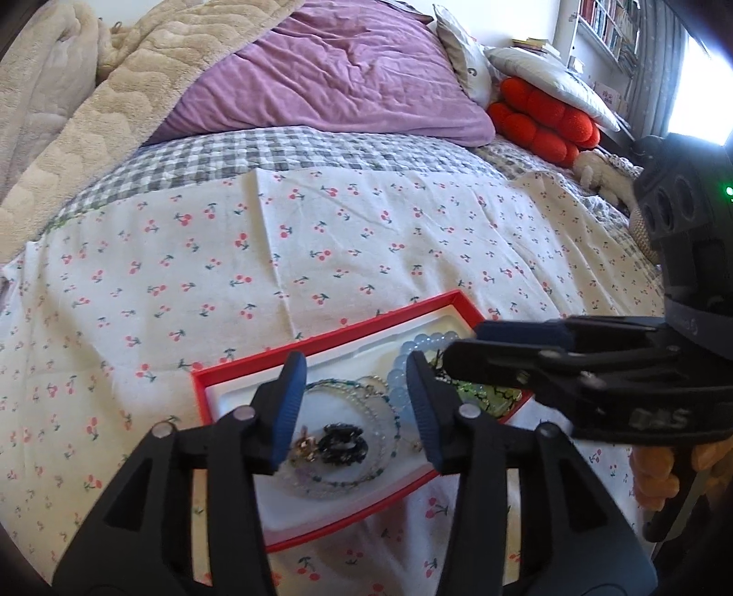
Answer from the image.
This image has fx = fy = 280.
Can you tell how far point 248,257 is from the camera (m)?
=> 0.239 m.
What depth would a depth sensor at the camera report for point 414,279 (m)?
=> 0.256 m.
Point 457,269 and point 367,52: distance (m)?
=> 0.531 m.
